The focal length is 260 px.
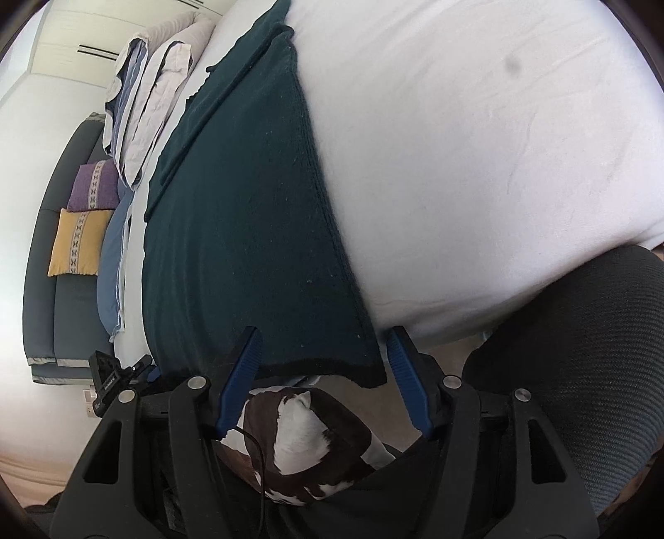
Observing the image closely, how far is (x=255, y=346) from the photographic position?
10.5 centimetres

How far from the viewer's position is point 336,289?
0.450 ft

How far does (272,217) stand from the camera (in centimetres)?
17.4

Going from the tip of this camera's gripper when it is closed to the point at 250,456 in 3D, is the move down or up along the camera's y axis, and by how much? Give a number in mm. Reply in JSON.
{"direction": "down", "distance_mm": 182}

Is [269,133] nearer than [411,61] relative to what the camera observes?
No

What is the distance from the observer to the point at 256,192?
0.189 metres

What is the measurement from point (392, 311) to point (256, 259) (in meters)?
0.107

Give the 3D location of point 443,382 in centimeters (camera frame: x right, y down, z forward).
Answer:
(4.0, 4.1, 7.3)

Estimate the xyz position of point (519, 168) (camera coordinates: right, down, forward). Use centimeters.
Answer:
(8.7, -4.3, 8.5)

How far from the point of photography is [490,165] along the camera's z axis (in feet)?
0.309

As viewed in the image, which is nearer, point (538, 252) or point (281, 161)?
point (538, 252)

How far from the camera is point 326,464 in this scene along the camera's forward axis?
0.578 feet

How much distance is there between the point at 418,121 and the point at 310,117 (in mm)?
88

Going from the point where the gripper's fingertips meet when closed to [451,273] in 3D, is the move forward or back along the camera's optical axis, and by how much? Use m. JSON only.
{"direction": "back", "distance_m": 0.026}

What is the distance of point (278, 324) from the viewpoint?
0.163 meters

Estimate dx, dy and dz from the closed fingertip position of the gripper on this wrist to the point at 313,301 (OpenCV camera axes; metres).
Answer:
(-0.009, -0.015, 0.017)

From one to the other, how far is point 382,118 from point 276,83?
0.132 m

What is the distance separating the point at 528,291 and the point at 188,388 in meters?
0.138

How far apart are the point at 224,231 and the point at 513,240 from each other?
214 millimetres

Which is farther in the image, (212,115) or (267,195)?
(212,115)

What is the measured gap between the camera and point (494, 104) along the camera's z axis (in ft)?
0.297

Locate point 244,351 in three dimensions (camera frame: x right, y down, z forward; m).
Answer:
(-0.033, 0.035, 0.094)

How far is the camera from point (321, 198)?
150mm

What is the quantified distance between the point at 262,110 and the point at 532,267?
23.8 centimetres

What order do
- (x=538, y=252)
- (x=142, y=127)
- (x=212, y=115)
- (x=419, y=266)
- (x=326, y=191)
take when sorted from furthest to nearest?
(x=142, y=127) > (x=212, y=115) > (x=326, y=191) > (x=419, y=266) > (x=538, y=252)

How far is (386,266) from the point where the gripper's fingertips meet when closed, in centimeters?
4.6

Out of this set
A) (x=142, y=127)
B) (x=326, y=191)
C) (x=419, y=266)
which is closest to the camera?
(x=419, y=266)
